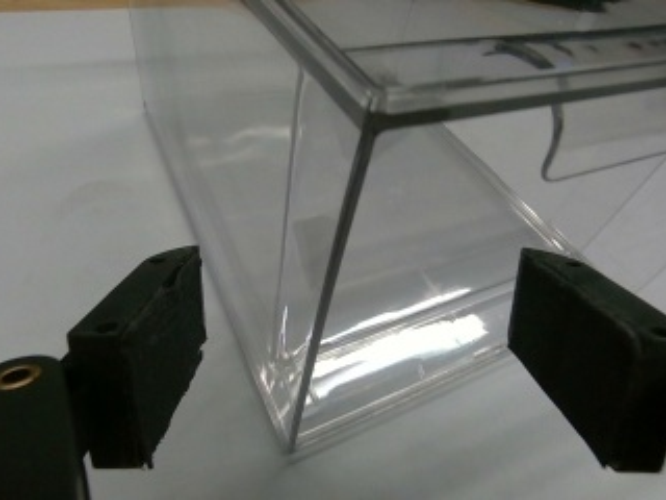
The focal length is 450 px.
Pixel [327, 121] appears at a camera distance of 5.7 centimeters.
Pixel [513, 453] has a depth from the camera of 14.2 centimeters.
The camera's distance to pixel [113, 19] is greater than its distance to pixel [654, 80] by 22.1 centimeters.
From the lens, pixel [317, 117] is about 6.0 centimeters away.
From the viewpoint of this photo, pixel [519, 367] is 16.3 centimeters away.
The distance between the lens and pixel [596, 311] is 7.5 centimeters.
